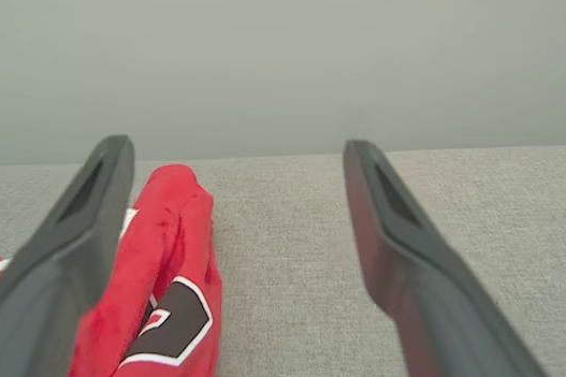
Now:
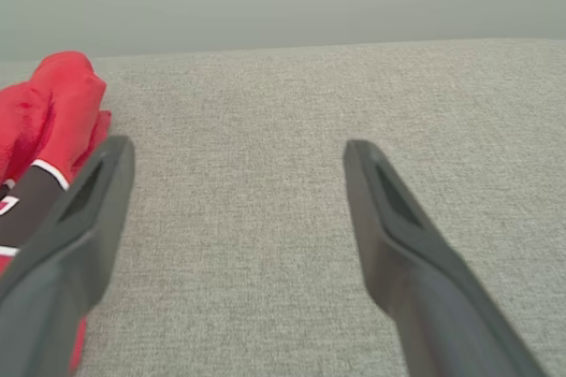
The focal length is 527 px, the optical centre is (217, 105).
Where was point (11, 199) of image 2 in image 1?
[163, 312]
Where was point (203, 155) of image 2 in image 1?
[299, 264]
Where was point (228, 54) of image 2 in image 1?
[308, 160]
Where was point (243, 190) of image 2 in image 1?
[339, 301]
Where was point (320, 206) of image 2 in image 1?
hidden
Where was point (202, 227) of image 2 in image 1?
[306, 336]
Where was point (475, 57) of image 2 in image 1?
[547, 168]
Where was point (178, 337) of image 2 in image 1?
out of view
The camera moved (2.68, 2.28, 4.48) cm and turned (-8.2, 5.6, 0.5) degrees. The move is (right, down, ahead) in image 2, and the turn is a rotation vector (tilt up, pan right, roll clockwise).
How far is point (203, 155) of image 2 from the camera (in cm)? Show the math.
In image 1: (299, 264)
Lens distortion: small
With the camera's turn undone = (299, 264) rotated by (8.2, -5.6, -0.5) degrees = (246, 183)
Disparity in x = 246 - 203 = 43 px
Pixels from centre = 246 - 217 = 29 px
Depth = (focal length · move right - pixels from centre · move ahead) / disparity = (527 · 2.68 - 29 · 4.48) / 43 = (1412.36 - 129.92) / 43 = 1282.44 / 43 = 29.8 cm
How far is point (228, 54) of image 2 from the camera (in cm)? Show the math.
In image 1: (308, 160)
Lens distortion: small
With the camera's turn undone = (308, 160) rotated by (8.2, -5.6, -0.5) degrees = (255, 84)
Disparity in y = 84 - 54 = 30 px
Pixels from centre = 84 - 105 = -21 px
Depth = (focal length · move down - pixels from centre · move ahead) / disparity = (527 · 2.28 - (-21) · 4.48) / 30 = (1201.56 - (-94.08)) / 30 = 1295.64 / 30 = 43.2 cm
